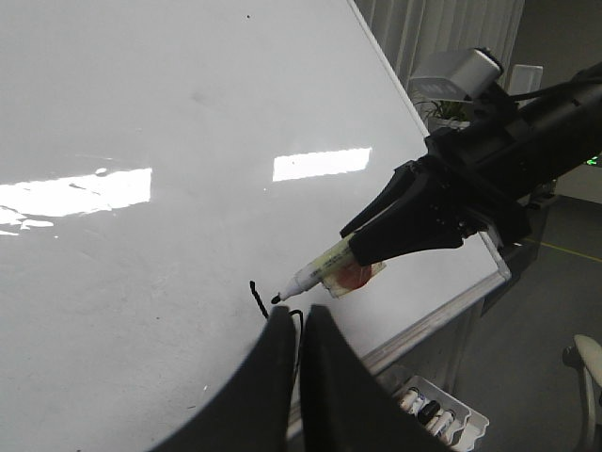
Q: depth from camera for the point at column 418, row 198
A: 0.307 m
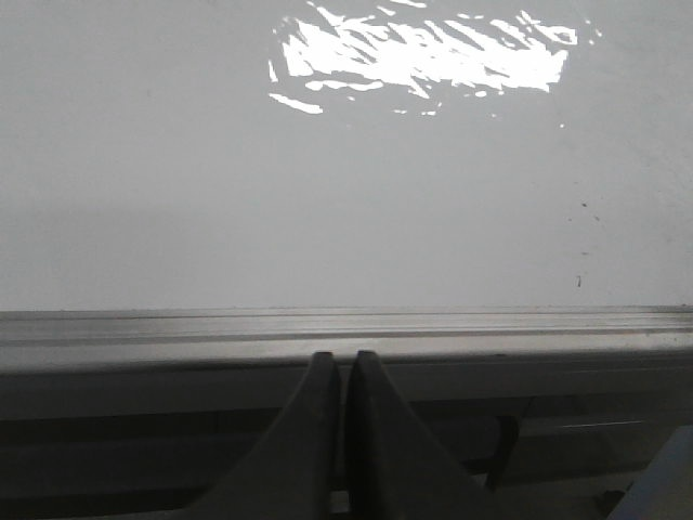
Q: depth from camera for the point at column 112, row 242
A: 0.172 m
